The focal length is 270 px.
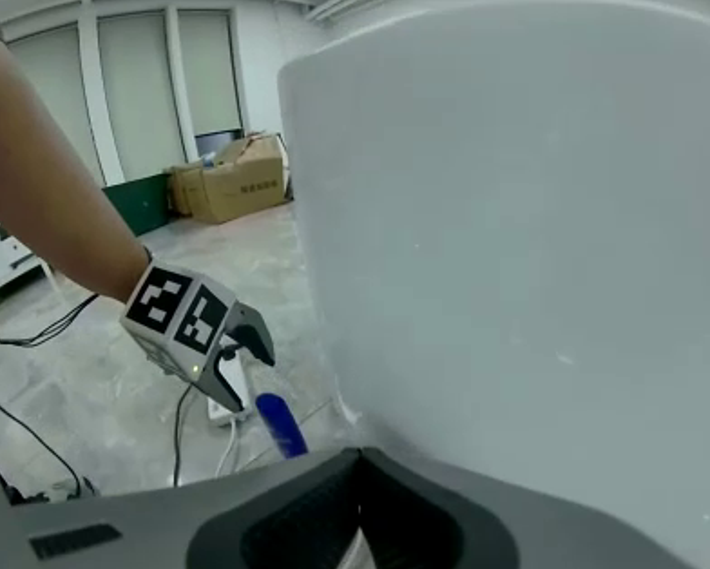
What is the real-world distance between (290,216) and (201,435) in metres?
1.816

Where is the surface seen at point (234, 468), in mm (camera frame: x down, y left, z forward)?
(334, 226, 415)

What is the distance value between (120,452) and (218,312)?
0.533 m

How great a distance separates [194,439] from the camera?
46.5 cm

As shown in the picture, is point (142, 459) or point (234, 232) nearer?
point (142, 459)

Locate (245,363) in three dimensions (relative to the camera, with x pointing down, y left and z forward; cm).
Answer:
(20.1, 28.6, 66.4)

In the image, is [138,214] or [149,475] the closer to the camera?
[149,475]

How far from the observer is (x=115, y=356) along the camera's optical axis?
2.346 ft

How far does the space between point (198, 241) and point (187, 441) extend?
161.3 centimetres

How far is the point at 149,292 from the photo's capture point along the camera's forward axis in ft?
0.705

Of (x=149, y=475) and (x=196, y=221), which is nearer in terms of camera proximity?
(x=149, y=475)

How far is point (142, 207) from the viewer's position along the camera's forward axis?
2261 mm

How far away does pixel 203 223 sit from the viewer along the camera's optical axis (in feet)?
7.402

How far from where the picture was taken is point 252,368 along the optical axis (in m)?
0.652

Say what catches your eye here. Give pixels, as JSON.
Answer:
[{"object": "bottle", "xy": [281, 428]}, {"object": "bathtub", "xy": [591, 214]}]

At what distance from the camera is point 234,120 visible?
3297 mm

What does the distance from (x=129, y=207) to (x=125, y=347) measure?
2.162 meters

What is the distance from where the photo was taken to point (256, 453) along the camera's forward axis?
0.444 metres
